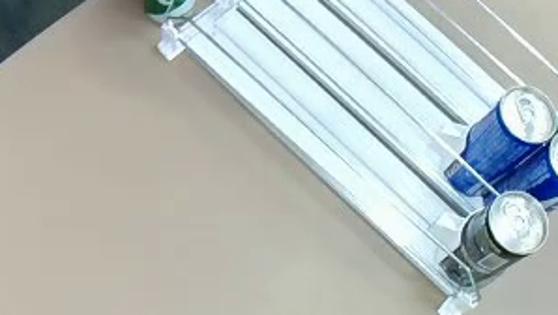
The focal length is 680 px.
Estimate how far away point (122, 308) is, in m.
0.540
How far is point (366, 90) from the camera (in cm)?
66.1
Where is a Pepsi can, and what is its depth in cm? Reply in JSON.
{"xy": [521, 120], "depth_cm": 53.5}
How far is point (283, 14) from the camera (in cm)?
66.6
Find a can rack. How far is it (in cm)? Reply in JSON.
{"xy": [366, 83], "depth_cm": 66.3}
